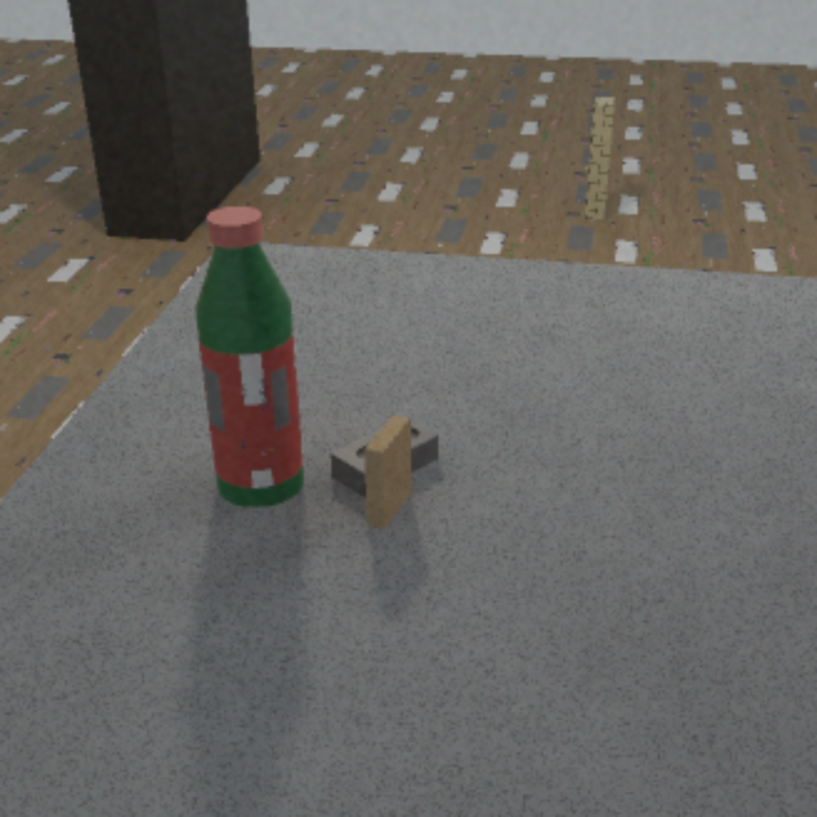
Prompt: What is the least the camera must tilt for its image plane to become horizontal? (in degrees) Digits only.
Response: 60

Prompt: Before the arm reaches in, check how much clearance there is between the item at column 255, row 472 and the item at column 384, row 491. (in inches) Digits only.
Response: 2

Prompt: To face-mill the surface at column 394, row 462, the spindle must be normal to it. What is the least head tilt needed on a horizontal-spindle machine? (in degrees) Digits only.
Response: 0

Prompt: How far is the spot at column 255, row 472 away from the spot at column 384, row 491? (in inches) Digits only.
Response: 3

